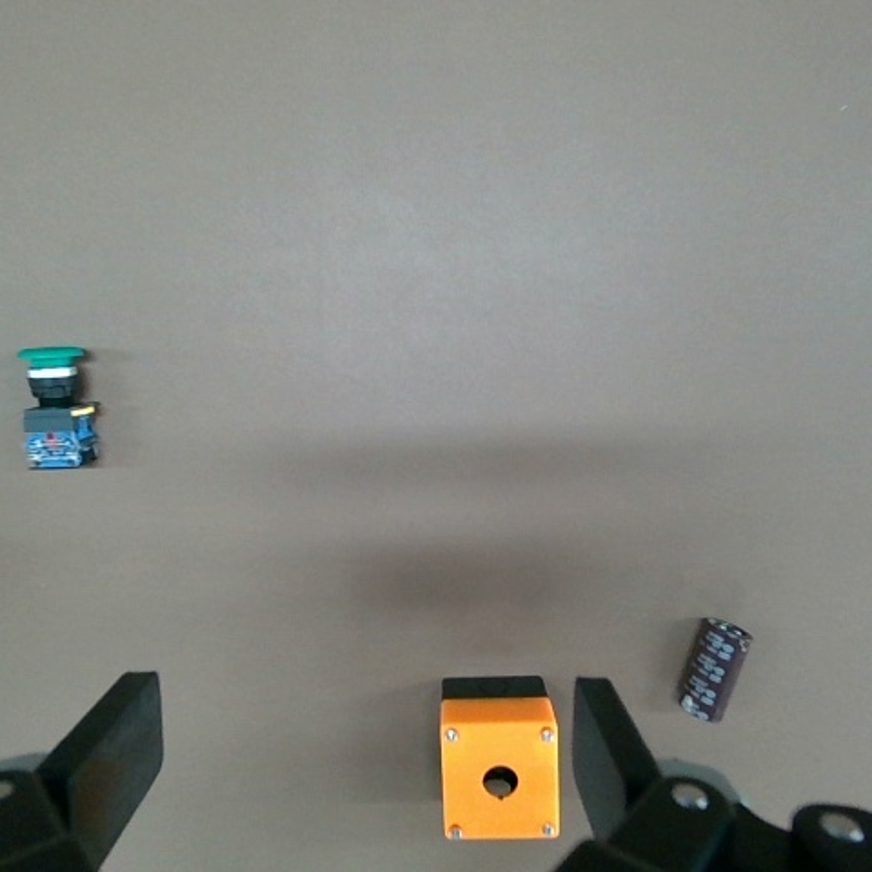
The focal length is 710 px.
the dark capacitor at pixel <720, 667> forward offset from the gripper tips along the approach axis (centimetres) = 28.5
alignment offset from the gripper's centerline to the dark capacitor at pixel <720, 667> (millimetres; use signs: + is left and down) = (-212, 126)
